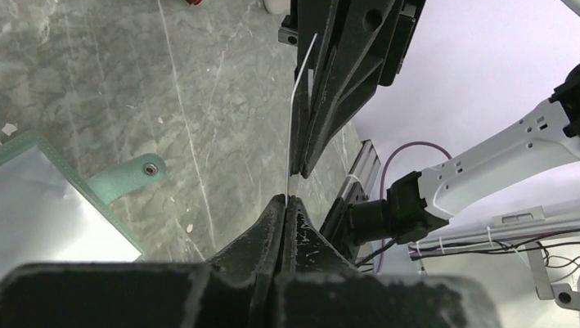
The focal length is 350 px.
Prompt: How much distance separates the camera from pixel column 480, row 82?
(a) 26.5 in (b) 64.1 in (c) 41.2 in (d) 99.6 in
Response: a

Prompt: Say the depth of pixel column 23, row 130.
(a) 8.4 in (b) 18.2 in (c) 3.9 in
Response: a

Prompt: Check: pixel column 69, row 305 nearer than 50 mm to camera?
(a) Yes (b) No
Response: a

